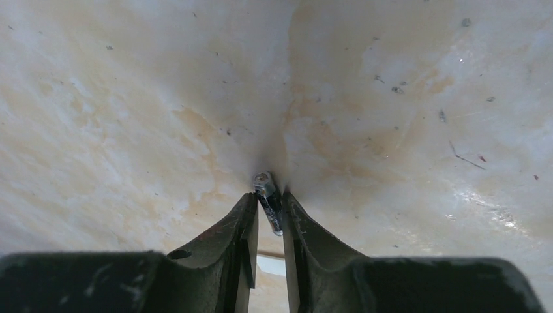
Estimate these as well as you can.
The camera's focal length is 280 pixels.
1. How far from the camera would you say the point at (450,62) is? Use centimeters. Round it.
8 cm
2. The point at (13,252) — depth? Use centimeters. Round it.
53 cm
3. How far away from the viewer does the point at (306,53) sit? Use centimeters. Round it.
9 cm
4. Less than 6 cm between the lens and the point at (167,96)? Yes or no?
no
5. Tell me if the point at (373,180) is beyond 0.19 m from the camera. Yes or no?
no
